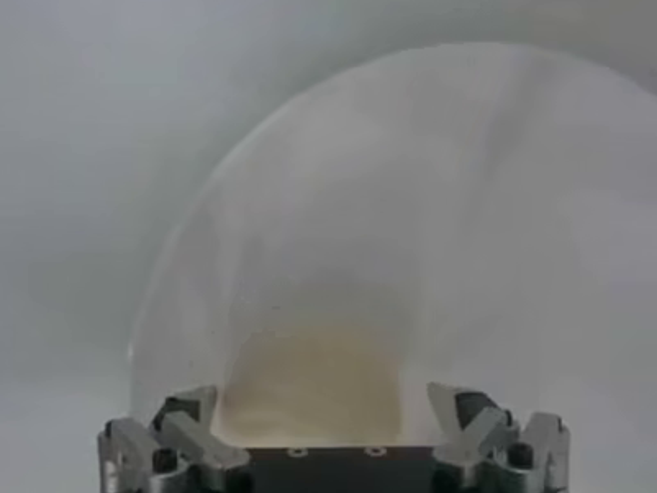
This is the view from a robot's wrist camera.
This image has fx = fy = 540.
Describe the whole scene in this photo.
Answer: A two-jawed metal gripper with a dark middle section reaches in from the bottom edge. Between its jaws is a blurry, pale tan patch, seen against a large, round, whitish shape. The surface around that shape is plain pale grey.
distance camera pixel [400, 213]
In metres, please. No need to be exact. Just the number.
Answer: 0.24
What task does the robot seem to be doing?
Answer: Possibly picking up or placing something pale tan
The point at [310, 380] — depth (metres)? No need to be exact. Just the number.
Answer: 0.24
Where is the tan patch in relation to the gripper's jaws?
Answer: Between the two jaws
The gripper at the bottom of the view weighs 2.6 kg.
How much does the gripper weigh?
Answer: 2.6 kg
